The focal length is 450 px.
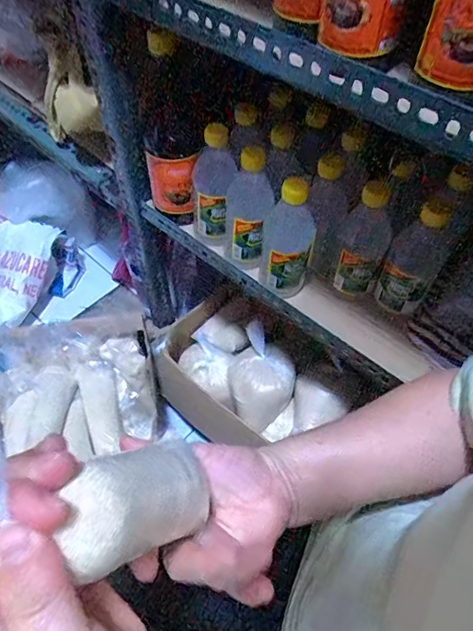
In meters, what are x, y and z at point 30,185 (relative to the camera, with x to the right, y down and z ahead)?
(-0.472, -0.298, 1.032)

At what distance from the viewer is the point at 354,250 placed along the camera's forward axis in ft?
1.847

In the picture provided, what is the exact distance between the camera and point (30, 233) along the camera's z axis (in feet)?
3.371

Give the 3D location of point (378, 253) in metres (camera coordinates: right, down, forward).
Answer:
(0.173, -0.075, 0.548)

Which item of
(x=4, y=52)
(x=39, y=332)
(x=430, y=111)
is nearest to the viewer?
(x=430, y=111)

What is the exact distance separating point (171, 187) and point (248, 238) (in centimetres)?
13.7

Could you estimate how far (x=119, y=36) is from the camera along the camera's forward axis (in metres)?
0.516

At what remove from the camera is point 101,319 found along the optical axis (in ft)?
2.618

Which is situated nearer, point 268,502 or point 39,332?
point 268,502

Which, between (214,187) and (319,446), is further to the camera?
(214,187)

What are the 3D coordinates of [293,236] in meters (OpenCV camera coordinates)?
(0.074, -0.103, 0.588)

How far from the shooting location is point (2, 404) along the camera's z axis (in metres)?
0.741

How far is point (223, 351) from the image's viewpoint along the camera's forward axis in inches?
33.42

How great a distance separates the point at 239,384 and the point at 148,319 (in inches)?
15.48

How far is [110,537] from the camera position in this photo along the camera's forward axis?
6.88 inches

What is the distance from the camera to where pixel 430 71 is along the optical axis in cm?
31.1

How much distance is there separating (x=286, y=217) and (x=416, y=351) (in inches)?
9.45

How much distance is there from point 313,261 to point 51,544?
0.498m

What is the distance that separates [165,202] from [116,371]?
1.006ft

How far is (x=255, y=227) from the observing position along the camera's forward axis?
1.934ft

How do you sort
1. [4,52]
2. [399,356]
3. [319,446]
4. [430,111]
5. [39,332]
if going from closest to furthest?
1. [430,111]
2. [319,446]
3. [399,356]
4. [39,332]
5. [4,52]

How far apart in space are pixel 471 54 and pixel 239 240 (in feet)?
1.178
